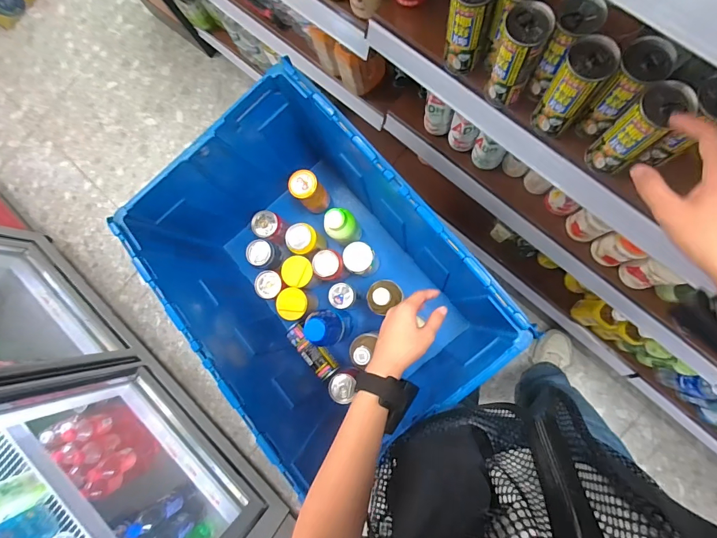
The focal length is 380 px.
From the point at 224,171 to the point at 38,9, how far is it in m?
1.506

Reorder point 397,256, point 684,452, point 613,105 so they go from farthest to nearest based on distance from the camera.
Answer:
point 684,452 > point 397,256 > point 613,105

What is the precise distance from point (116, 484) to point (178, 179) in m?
0.973

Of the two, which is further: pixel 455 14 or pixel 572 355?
pixel 572 355

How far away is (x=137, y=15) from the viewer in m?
1.442

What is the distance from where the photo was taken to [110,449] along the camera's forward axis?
1.082 m

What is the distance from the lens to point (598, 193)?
1.746 feet

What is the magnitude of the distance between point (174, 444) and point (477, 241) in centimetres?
114.5

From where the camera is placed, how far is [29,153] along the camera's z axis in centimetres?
147.4

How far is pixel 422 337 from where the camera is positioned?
47.8cm

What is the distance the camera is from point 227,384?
0.596 metres

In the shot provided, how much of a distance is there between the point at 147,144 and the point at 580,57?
1443mm

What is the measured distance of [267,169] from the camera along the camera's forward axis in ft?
2.608

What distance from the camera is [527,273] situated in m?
1.125

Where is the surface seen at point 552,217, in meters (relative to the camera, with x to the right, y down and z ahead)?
(0.414, -0.110, 0.816)

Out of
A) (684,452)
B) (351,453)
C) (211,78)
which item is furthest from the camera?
(211,78)

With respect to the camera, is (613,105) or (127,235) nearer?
(613,105)

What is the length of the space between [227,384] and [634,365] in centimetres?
103.0

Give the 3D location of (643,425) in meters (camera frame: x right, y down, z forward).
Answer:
(0.840, 0.460, 1.129)

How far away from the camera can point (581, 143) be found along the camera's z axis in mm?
531

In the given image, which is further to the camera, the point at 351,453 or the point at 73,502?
the point at 73,502

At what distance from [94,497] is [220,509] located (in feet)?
1.120

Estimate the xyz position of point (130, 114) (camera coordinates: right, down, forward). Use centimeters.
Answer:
(-88.6, -60.2, 148.6)
